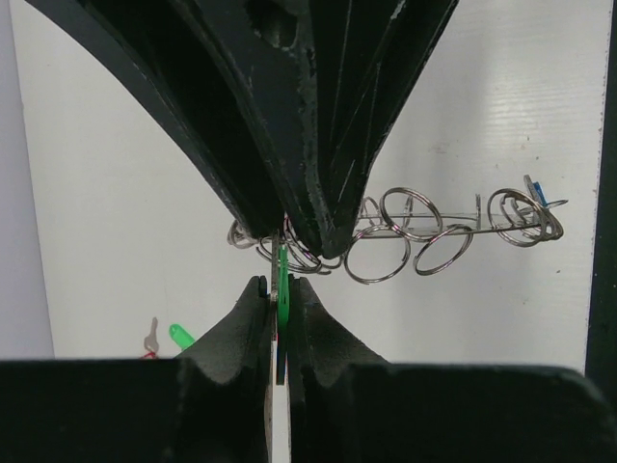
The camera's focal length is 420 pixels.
Q1. Now determine: the surface at <428, 442> or the surface at <151, 123>, which is farther from the camera?
Options: the surface at <151, 123> | the surface at <428, 442>
A1. the surface at <151, 123>

Q2. Which is closer to the camera if you compare the surface at <22, 131> and the surface at <230, 153>?
Options: the surface at <22, 131> | the surface at <230, 153>
A2. the surface at <230, 153>

Q3. Tell me the distance from the viewpoint to the surface at <163, 95>.
Options: 0.043 m | 0.089 m
A3. 0.089 m

Q4. Where along the depth axis is the surface at <454, 221>, counting from the camera?
Options: 0.788 m | 1.678 m | 3.573 m | 0.370 m
A4. 0.370 m

Q5. How far off is the surface at <500, 180> from whoever took this picture?
Options: 0.351 m | 0.187 m
A5. 0.351 m

